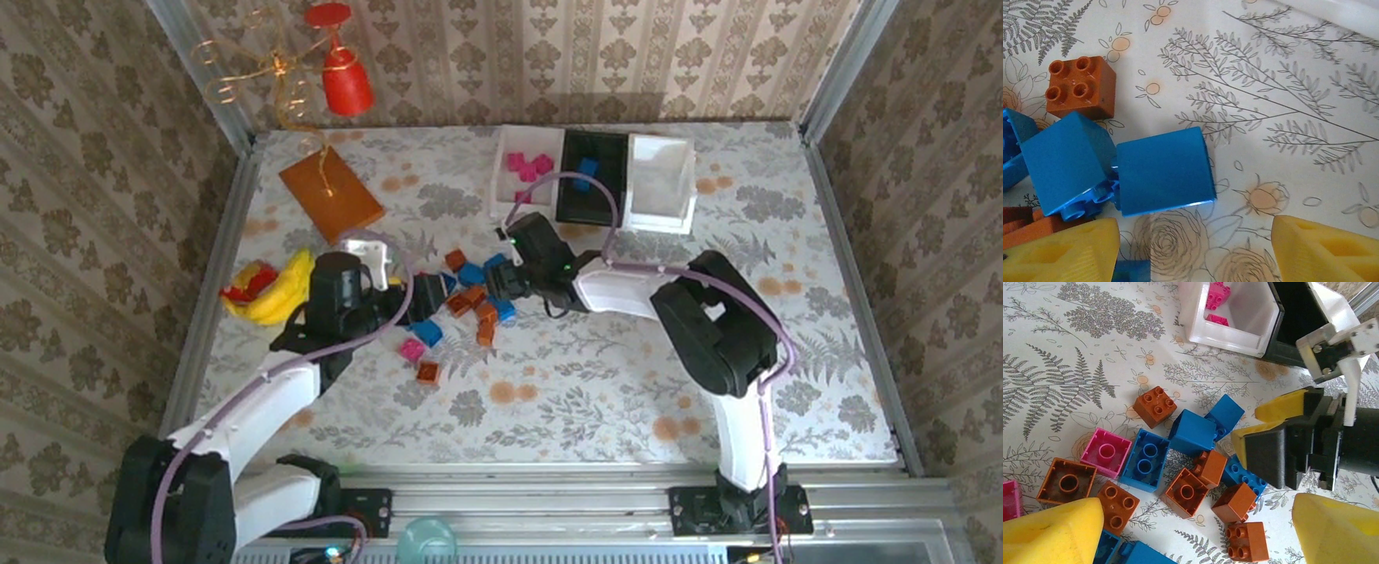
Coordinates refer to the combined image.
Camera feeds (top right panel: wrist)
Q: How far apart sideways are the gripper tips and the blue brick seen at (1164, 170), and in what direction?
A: 1.3 centimetres left.
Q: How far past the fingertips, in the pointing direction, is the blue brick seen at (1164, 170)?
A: 1.2 centimetres.
